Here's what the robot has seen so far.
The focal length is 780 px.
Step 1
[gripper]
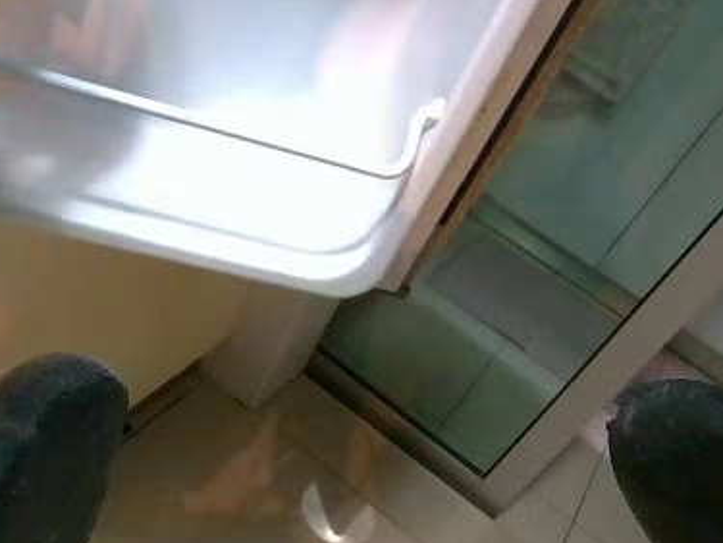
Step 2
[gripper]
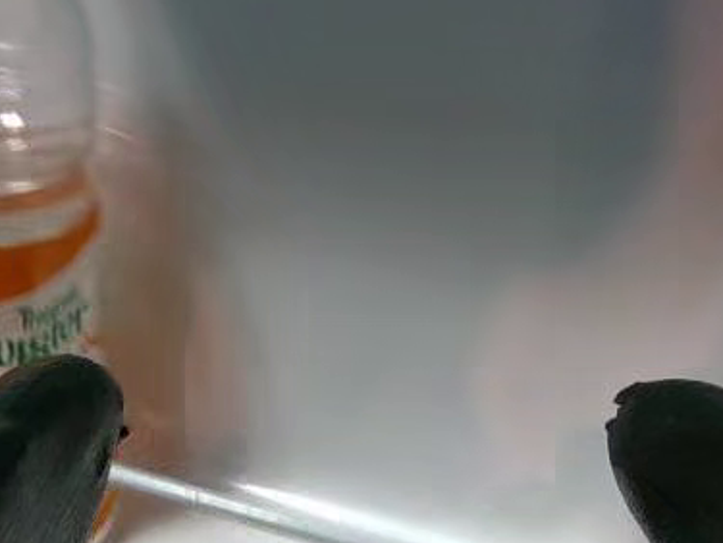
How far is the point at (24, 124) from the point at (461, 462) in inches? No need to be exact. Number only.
6

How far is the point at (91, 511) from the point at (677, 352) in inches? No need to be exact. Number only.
6

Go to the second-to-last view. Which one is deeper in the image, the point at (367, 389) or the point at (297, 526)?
point at (367, 389)

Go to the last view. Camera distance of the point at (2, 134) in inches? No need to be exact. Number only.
7

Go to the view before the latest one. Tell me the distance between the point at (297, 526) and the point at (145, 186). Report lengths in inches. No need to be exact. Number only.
30

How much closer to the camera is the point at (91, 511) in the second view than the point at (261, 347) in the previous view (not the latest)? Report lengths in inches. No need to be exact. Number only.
37

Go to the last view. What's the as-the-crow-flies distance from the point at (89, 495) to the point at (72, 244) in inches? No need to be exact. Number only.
5

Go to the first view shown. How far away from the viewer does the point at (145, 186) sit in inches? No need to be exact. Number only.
12

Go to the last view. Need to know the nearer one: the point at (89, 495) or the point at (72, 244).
point at (89, 495)

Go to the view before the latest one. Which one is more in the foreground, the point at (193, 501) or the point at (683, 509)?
point at (683, 509)

